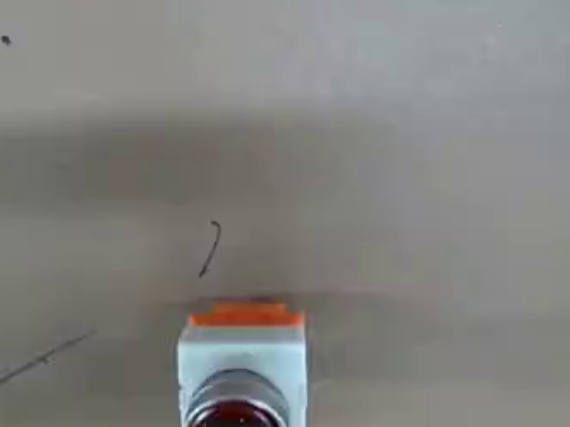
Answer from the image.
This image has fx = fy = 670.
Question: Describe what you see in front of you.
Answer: I see a plain grey-beige surface with soft shadows and a few dark pen-like marks on it. At the bottom edge is a white, boxy object with an orange strip along its top and a dark red round part set in a silvery ring, partly cut off by the edge of the view.

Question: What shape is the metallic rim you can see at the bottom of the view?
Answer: Round, like a ring.

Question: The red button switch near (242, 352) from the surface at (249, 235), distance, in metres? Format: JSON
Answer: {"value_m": 0.055}

